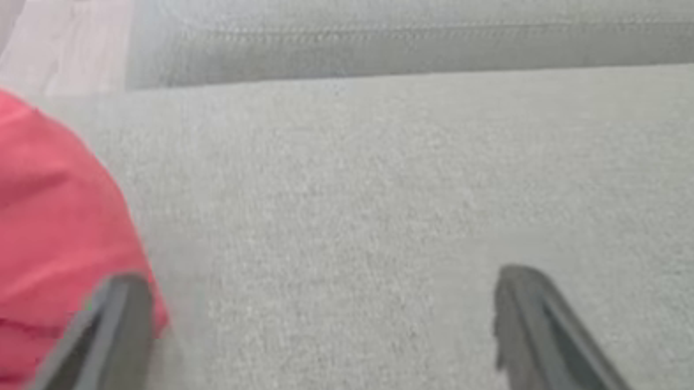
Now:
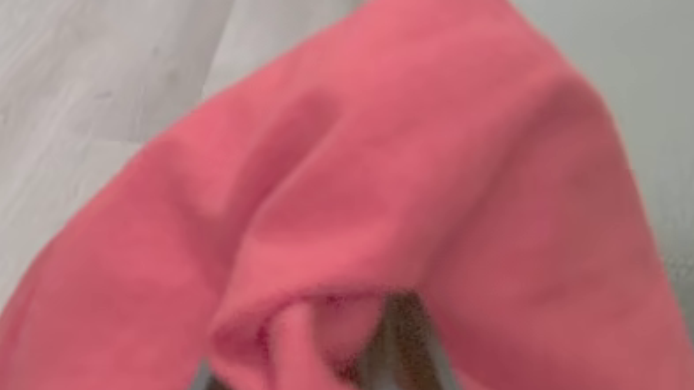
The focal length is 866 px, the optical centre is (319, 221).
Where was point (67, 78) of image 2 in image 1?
out of view
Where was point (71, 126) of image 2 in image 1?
out of view
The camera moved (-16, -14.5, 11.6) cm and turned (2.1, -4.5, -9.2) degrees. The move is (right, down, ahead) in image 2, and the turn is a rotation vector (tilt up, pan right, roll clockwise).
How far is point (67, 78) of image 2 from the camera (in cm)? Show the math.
Match in image 1: out of view, so can't triangulate
Depth by eye ≈ 143.2 cm
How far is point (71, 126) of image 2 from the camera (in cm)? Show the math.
Match in image 1: out of view, so can't triangulate
Depth by eye ≈ 130.0 cm
